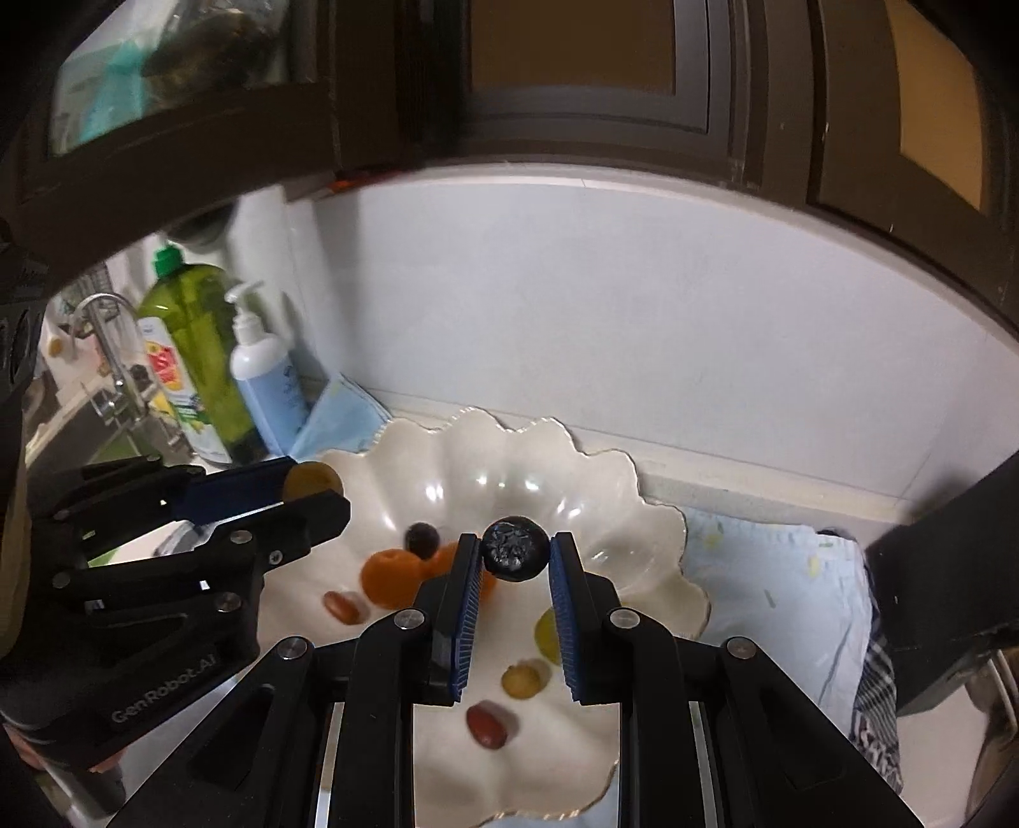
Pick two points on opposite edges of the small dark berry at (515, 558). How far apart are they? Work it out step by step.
True size ≈ 2.1 cm
Edge pixels: (515, 516), (515, 582)
Size in the image = 582 − 516 = 66 px
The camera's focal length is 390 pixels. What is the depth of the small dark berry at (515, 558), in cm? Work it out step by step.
Distance from the camera = focal length × true size / size in the image = 390 × 2.1 / 66 = 12.4 cm
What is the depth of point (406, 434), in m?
0.306
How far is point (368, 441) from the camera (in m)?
0.366
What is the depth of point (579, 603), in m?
0.086
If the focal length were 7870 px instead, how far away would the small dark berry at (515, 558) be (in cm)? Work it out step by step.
Distance from the camera = focal length × true size / size in the image = 7870 × 2.1 / 66 = 250.4 cm
